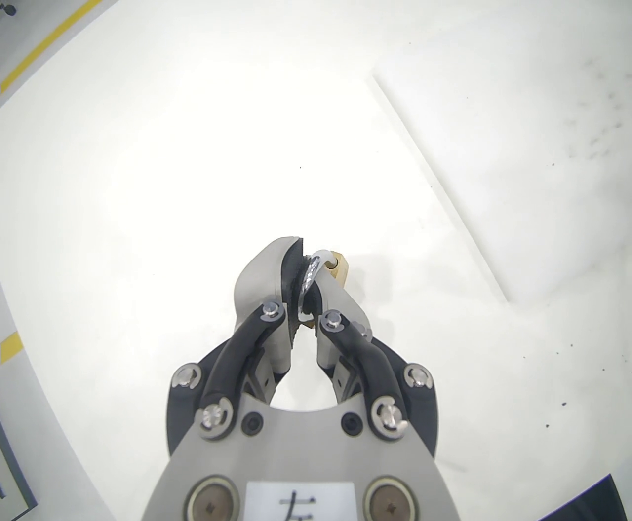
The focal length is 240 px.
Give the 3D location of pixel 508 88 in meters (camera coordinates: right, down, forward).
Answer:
(0.146, -0.125, 0.158)

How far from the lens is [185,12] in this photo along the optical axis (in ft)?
0.617

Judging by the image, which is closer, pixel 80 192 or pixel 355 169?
pixel 355 169

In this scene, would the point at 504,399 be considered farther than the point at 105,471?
No

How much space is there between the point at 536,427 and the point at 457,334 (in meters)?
0.095

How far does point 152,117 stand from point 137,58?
6.2 centimetres

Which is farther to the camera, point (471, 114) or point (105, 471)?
point (105, 471)

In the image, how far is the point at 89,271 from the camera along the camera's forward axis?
0.195 metres

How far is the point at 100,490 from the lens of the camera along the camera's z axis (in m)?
0.197

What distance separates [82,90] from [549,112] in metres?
0.390

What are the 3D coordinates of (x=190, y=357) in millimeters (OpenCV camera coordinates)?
(-93, 78, 185)

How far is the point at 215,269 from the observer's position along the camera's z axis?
18.2 centimetres

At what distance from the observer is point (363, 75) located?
0.170 m

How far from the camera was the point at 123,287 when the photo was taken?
0.627 ft

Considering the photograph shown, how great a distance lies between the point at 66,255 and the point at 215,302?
14.7 centimetres

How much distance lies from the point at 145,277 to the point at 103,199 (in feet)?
0.260

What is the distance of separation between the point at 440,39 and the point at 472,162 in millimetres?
98

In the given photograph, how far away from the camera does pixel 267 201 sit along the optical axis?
178 mm

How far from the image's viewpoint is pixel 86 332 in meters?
0.195

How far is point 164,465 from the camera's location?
7.40 inches

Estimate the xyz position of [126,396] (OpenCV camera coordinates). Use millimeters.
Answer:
(-155, 116, 191)
